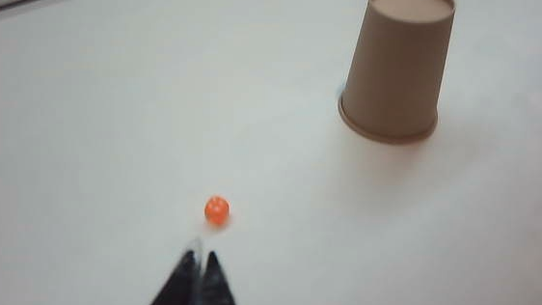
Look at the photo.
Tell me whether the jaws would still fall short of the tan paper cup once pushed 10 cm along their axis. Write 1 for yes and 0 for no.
1

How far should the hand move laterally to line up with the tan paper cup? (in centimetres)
right 10.7 cm

